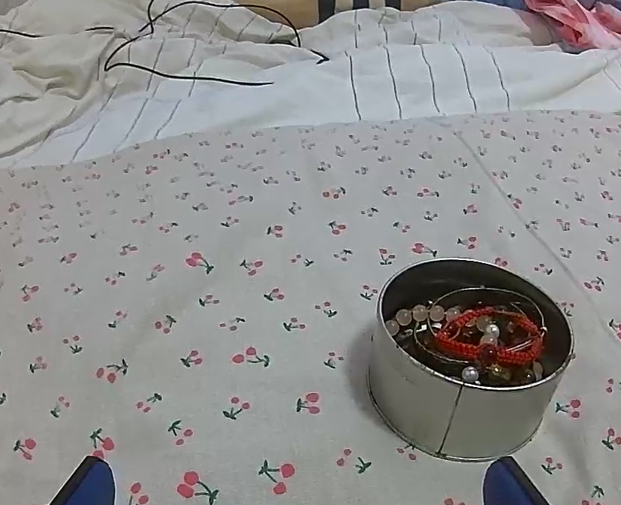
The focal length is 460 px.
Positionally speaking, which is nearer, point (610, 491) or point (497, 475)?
point (497, 475)

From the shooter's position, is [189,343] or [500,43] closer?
[189,343]

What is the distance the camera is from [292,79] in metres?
0.591

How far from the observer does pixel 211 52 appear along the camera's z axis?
0.723 meters

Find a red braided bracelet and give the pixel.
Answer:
(487, 343)

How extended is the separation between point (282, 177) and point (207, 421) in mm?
243

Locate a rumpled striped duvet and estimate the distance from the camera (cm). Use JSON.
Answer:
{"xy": [224, 77], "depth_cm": 65.2}

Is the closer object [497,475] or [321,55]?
[497,475]

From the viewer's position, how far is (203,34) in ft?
2.630

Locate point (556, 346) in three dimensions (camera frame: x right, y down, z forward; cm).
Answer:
(11.9, 4.0, 19.6)

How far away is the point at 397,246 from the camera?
328 millimetres

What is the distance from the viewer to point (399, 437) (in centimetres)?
19.9

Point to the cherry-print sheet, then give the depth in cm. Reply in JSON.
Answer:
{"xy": [74, 332], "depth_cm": 25.0}

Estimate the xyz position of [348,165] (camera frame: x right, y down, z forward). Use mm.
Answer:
(34, -79, 413)

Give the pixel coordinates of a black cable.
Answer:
(180,76)

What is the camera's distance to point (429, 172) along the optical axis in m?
0.404

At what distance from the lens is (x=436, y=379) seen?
0.569ft

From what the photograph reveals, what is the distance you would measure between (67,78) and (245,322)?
2.000ft

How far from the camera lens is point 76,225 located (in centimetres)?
35.4

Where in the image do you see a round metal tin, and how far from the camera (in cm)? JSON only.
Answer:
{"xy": [457, 411], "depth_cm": 17.6}

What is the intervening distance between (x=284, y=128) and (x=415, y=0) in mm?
647

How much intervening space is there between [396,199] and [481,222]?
2.86 inches
